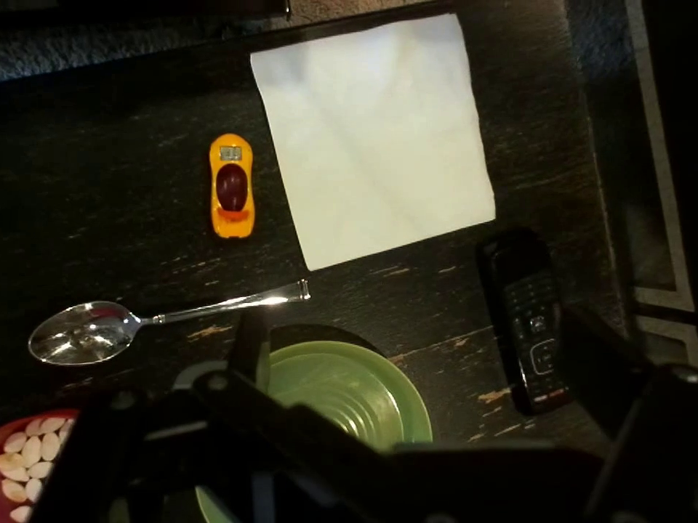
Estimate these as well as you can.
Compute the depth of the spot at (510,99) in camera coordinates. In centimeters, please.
Approximately 43.8 cm.
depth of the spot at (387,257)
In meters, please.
Approximately 0.421 m.
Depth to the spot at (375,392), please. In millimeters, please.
Approximately 426 mm.
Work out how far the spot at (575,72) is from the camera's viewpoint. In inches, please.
Approximately 17.8 in.
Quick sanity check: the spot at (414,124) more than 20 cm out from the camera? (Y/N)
Y.
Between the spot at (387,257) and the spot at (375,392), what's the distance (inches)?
Approximately 4.3 in.
